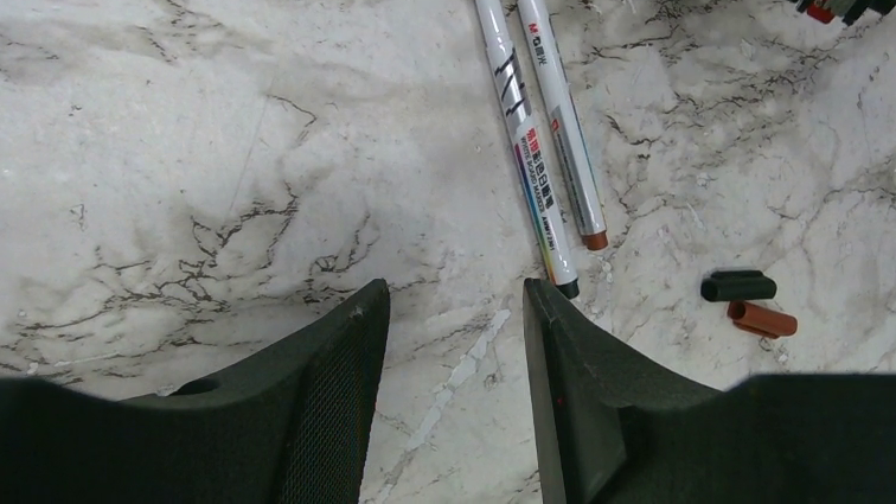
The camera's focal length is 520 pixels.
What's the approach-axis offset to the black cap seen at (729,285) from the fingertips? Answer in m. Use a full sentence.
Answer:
In the gripper's forward direction, the gap from the tips to the black cap seen at (729,285) measures 0.052 m.
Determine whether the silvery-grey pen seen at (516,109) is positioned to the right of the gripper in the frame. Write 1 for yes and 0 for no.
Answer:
1
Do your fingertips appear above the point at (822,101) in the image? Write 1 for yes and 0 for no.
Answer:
0.
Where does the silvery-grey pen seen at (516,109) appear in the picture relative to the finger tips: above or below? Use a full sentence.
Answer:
In the picture, the silvery-grey pen seen at (516,109) is above the finger tips.
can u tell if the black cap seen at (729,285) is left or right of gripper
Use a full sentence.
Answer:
Aligning the TCP with the black cap seen at (729,285) requires a shift to the right.
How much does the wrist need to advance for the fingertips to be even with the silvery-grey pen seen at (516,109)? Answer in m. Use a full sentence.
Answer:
The approach depth from the fingertips to the silvery-grey pen seen at (516,109) is about 0.068 m.
